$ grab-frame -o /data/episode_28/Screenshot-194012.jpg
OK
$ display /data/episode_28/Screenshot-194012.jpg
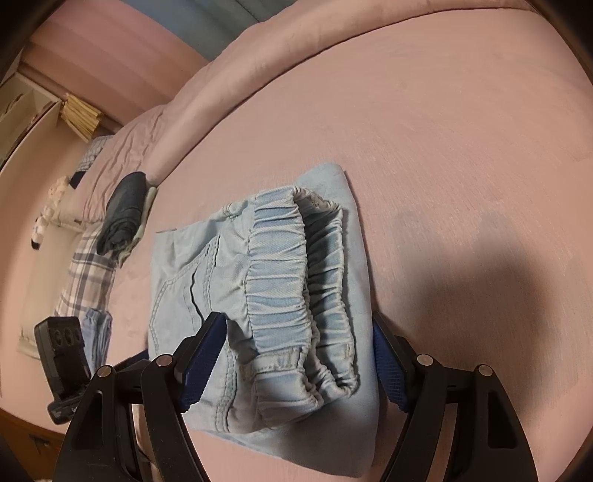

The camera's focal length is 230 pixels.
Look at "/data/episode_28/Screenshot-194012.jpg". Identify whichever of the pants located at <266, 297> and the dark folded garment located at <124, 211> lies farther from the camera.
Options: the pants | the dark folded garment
the dark folded garment
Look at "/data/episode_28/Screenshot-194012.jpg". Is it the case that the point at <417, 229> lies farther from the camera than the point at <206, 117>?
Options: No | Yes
No
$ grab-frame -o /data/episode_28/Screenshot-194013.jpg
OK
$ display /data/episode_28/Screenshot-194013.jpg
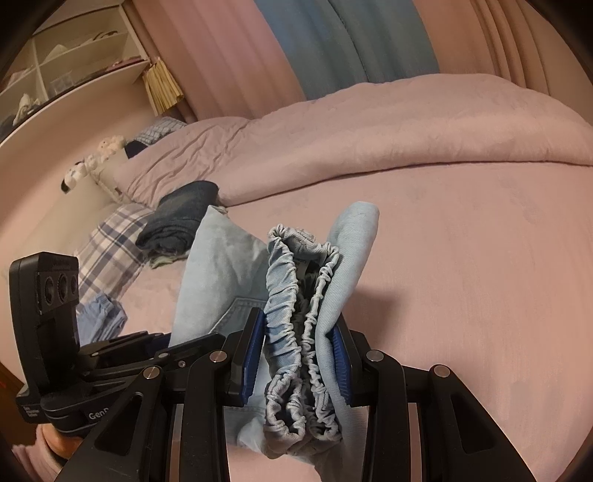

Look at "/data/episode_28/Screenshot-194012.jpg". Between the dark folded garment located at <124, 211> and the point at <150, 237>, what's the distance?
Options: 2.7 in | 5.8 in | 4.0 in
5.8 in
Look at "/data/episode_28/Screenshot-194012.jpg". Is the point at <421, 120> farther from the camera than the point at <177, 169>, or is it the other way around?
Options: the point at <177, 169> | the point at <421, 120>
the point at <177, 169>
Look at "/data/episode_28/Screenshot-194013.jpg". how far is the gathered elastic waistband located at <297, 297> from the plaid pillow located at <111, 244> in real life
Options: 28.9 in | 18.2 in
28.9 in
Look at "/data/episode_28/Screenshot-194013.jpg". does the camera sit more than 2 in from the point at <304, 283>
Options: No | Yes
Yes
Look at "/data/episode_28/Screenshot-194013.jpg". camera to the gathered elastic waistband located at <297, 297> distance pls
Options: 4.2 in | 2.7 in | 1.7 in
4.2 in
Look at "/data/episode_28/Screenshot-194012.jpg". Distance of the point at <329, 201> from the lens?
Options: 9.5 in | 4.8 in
4.8 in
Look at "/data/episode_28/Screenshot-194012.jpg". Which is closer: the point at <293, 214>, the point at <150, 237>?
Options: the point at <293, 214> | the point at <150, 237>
the point at <293, 214>
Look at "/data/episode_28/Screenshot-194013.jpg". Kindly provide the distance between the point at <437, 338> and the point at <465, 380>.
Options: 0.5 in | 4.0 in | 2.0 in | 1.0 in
2.0 in
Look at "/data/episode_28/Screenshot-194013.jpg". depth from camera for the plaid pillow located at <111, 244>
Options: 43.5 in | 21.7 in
21.7 in
